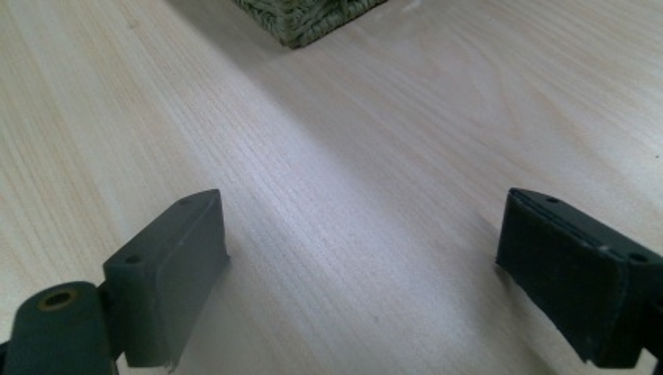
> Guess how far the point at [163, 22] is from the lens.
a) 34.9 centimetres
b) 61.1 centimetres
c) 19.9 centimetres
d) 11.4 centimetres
c
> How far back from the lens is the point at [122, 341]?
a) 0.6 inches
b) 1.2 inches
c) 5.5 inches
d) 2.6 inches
d
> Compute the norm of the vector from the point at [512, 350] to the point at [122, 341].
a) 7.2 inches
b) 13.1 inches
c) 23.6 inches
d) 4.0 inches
d
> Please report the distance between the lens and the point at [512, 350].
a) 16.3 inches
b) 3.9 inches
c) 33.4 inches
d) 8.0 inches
b
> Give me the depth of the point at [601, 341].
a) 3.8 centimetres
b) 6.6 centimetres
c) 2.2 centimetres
b
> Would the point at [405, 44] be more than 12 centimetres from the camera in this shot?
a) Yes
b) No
a
